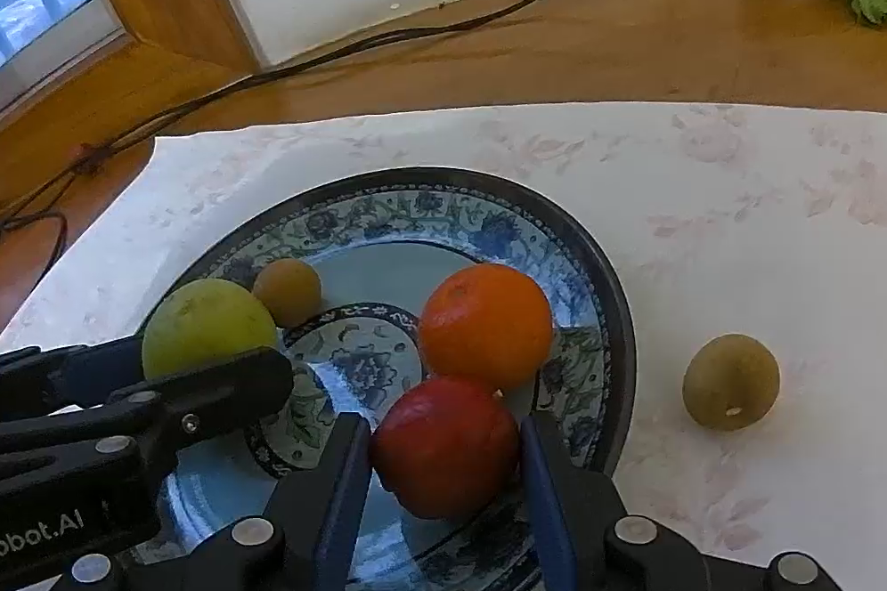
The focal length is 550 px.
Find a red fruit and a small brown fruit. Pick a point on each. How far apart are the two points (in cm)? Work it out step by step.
Red fruit: pixel (446, 446), depth ≈ 10.8 cm
Small brown fruit: pixel (733, 378), depth ≈ 11.6 cm
Difference in the image plane ≈ 6.8 cm
Depth difference = 11.6 - 10.8 = 0.8 cm
Total distance = √(difference in the image plane² + depth difference²) = √(6.8² + 0.8²) = 6.8 cm
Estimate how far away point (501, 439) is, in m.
0.112
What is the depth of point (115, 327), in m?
0.229
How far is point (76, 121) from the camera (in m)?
0.423
